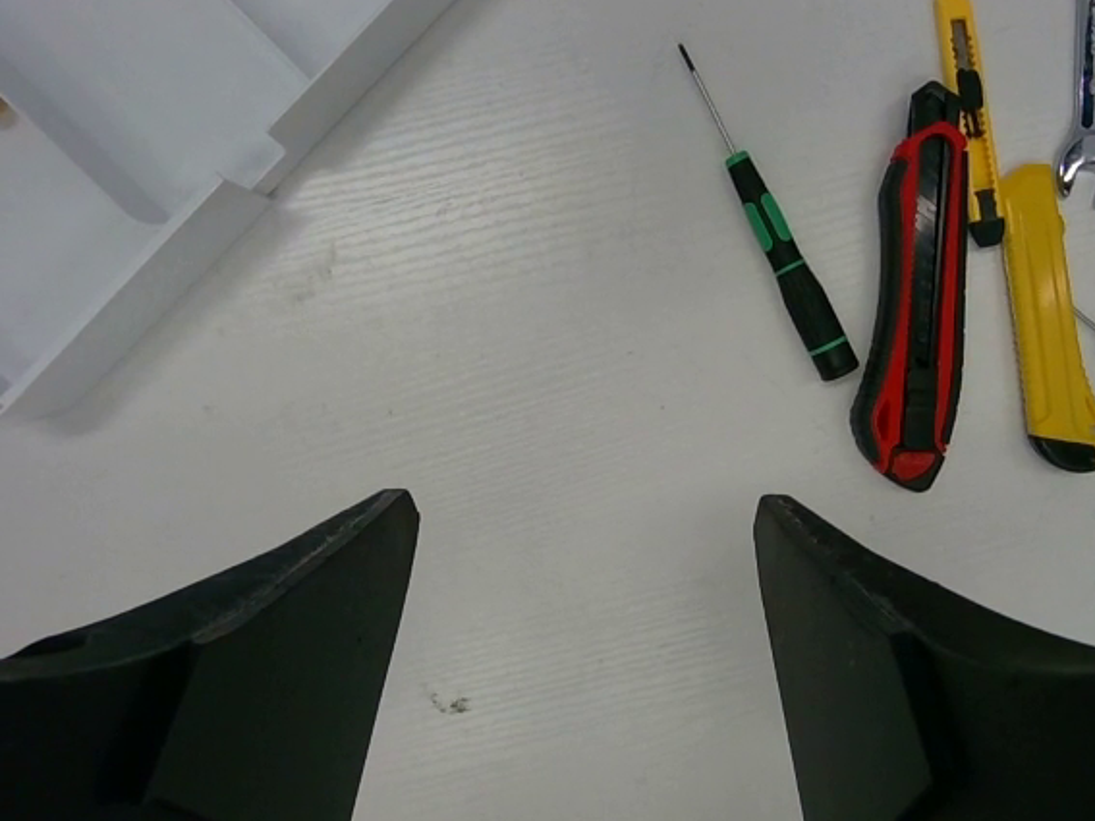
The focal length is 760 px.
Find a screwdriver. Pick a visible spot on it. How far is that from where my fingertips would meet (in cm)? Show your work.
Where the fingertips would meet: at (582, 509), depth ≈ 14.9 cm
Screwdriver: at (808, 306), depth ≈ 29.7 cm
Forward = object depth − fingertip depth = 29.7 − 14.9 = 14.8 cm
Right of the fingertips ≈ 8.4 cm
Down from the fingertips ≈ -6.3 cm
Total distance = √(forward² + right² + down²) = √(14.8² + 8.4² + (-6.3)²) = 18.1 cm
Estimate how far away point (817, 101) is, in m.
0.30
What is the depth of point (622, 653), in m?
0.32
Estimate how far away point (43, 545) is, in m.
0.32
